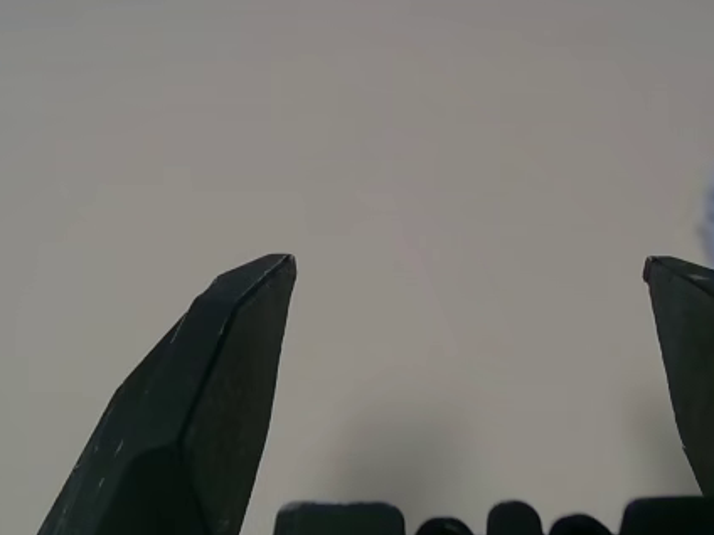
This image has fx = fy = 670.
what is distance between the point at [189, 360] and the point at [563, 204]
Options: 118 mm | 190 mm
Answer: 190 mm
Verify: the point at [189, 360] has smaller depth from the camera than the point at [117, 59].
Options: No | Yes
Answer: Yes
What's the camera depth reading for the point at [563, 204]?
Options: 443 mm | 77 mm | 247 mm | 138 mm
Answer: 247 mm
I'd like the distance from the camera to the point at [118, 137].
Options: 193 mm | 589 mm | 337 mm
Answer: 337 mm
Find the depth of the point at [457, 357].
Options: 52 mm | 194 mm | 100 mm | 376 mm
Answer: 194 mm
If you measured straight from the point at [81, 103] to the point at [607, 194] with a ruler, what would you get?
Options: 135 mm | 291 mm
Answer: 291 mm
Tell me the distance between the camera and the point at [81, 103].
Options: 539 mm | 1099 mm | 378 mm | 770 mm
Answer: 378 mm
